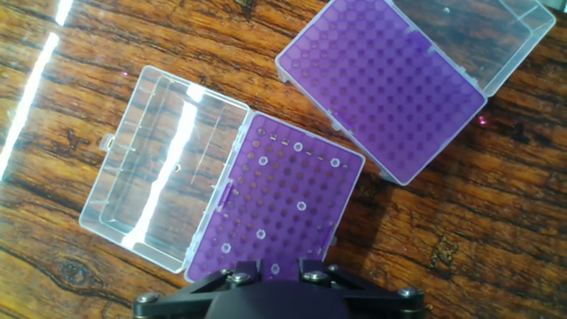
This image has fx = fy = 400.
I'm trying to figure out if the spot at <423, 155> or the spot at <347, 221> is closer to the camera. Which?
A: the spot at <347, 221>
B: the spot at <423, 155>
B: the spot at <423, 155>
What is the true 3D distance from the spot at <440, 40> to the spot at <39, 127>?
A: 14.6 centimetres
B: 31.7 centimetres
B: 31.7 centimetres
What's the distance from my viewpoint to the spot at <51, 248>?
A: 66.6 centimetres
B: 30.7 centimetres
B: 30.7 centimetres
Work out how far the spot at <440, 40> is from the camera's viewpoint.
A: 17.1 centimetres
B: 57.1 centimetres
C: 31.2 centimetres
C: 31.2 centimetres
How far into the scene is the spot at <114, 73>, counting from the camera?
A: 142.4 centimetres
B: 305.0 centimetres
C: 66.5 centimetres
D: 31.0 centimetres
D: 31.0 centimetres
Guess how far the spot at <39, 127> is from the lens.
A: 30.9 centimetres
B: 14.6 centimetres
A: 30.9 centimetres
